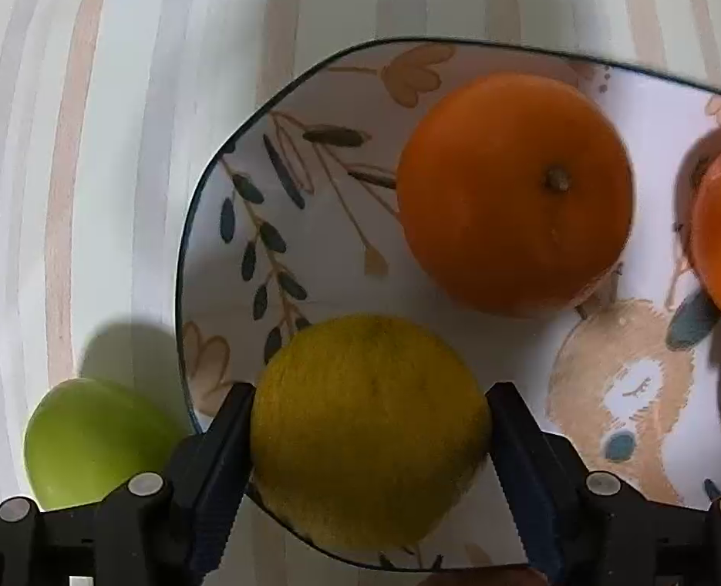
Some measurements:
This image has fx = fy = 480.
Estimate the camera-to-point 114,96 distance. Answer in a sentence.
The camera is 147 mm from point 114,96.

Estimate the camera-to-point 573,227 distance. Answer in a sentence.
The camera is 96 mm from point 573,227.

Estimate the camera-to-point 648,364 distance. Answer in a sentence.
The camera is 146 mm from point 648,364.

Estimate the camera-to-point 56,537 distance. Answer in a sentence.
The camera is 61 mm from point 56,537.

